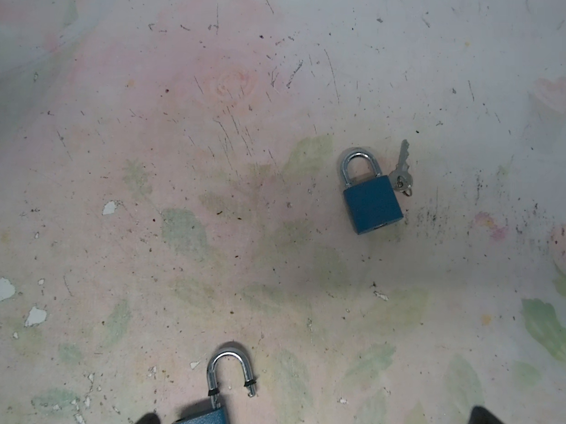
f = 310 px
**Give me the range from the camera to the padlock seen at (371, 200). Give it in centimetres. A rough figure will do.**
It's about 24 cm away.

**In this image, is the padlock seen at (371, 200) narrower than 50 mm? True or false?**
true

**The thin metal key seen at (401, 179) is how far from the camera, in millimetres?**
That's 255 mm.

